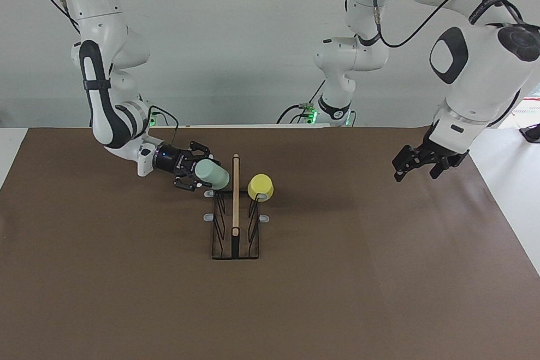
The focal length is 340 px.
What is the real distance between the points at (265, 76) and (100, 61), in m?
1.173
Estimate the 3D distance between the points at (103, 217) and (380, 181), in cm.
89.4
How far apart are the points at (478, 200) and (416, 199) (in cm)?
19.8
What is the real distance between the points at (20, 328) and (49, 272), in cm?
14.7
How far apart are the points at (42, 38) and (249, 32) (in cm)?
96.7
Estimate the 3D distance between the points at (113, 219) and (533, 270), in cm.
121.7
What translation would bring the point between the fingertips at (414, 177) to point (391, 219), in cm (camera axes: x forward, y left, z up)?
23.1, -5.3, -11.8
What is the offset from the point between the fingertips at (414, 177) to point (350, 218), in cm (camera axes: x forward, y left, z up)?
23.3, 7.1, -11.5
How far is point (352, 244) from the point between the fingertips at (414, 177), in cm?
27.4
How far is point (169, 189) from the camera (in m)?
1.076
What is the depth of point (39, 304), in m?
0.861
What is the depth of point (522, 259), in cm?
96.5
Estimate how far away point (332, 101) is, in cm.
126.9
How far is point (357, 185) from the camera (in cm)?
110.0
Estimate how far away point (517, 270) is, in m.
0.944
